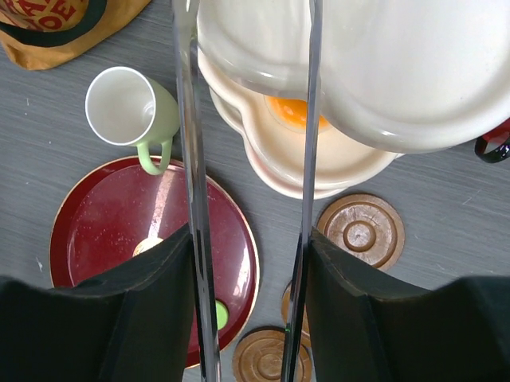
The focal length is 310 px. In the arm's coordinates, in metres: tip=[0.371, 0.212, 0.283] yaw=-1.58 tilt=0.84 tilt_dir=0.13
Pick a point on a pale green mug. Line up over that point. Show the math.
Pale green mug: at (130, 111)
Spot straight below the gripper: (284, 195)
Error right in the picture ~ -0.186 m
Error up in the picture ~ 0.103 m
Picture right, in the arm's axes = (cos(yaw), sin(yaw)) = (cos(-1.58), sin(-1.58)) = (-0.009, -1.000)
Picture up, in the arm's axes = (-sin(yaw), cos(yaw)) = (1.000, -0.009)
Move = error right * picture right + error up * picture up = -0.186 * (-0.009, -1.000) + 0.103 * (1.000, -0.009) = (0.105, 0.185) m
New position = tip + move = (0.371, 0.212) + (0.105, 0.185) = (0.476, 0.397) m
Length of the move = sqrt(0.105**2 + 0.185**2) = 0.213 m
Lined up before the move (within 0.02 m)? 0.213 >= 0.02, so no
